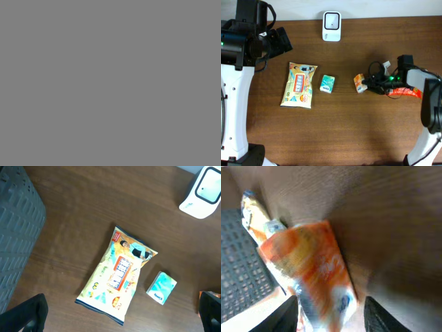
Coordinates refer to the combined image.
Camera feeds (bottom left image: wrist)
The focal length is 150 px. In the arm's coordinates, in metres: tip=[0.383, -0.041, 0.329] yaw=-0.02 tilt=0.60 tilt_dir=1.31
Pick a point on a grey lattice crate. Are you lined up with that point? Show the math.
Grey lattice crate: at (0, 222)
Going straight down, the gripper lands at: (104, 274)
Offset right in the image ≈ -0.154 m
Offset up in the image ≈ 0.080 m
Image right, in the arm's axes = (cos(yaw), sin(yaw)) = (cos(-0.02), sin(-0.02)) = (1.000, -0.020)
Image up, in the arm's axes = (-sin(yaw), cos(yaw)) = (0.020, 1.000)
Move = offset right × image right + offset up × image up = -0.154 × (1.000, -0.020) + 0.080 × (0.020, 1.000) = (-0.152, 0.083) m
Goal = tip + move = (0.383, -0.041) + (-0.152, 0.083) = (0.231, 0.042) m
Length of the move = √((-0.152)² + 0.083²) = 0.173 m
Lined up (within 0.02 m)? 0.173 ≥ 0.02, so no
